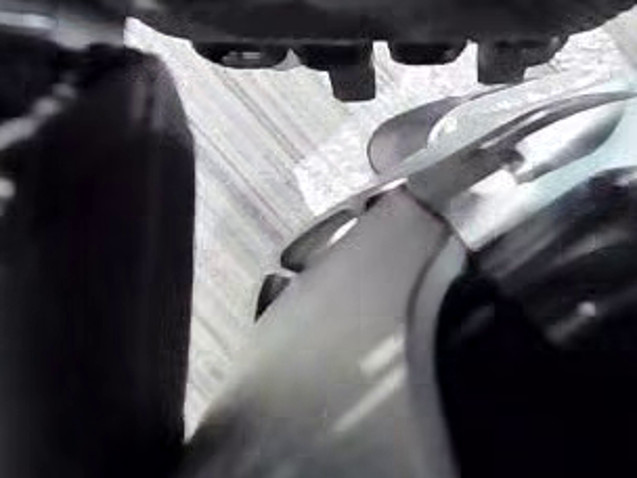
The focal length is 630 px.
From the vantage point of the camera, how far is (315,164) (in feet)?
2.146

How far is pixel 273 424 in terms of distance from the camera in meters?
0.078

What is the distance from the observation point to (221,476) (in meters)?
0.064

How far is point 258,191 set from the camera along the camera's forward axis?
2.199ft

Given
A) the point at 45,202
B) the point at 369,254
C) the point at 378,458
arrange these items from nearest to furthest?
the point at 45,202 → the point at 378,458 → the point at 369,254

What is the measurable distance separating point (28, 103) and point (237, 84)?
62.0cm

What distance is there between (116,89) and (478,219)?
0.082 metres

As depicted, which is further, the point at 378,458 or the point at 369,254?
the point at 369,254

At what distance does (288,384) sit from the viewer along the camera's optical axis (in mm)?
83

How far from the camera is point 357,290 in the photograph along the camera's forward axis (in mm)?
98

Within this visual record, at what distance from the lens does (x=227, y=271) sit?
0.698 meters

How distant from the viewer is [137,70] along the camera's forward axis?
4.9 cm

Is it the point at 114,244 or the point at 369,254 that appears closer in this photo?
the point at 114,244

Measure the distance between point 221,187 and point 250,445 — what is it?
60.9cm

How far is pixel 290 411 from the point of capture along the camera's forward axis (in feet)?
0.256

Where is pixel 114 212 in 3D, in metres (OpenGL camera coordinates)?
(-0.015, 0.002, -0.048)

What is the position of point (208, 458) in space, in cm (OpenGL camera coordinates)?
(-1.1, -2.1, -6.4)

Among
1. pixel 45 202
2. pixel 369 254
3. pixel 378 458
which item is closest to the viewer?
pixel 45 202

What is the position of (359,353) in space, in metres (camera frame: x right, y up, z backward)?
(0.005, -0.014, -0.081)

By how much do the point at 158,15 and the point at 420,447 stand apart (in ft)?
0.156
